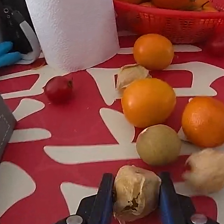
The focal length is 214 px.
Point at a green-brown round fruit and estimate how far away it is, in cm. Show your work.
Pixel: (158, 145)
Edge pixels: (138, 155), (178, 135)
Apparent span = sqrt((178 - 138)^2 + (155 - 135)^2) = 45 px
Real span: about 2.6 cm
Depth = focal length * real span / apparent span = 214 * 2.6 / 45 = 12.4 cm
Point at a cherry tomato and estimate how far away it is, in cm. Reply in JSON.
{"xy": [58, 89], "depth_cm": 16.2}
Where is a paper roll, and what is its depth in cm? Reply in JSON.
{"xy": [70, 13], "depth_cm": 15.1}
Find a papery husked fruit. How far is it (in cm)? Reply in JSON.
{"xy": [135, 197], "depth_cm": 10.2}
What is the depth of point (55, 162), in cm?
14.1
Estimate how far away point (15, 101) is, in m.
0.18
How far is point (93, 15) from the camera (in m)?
0.16
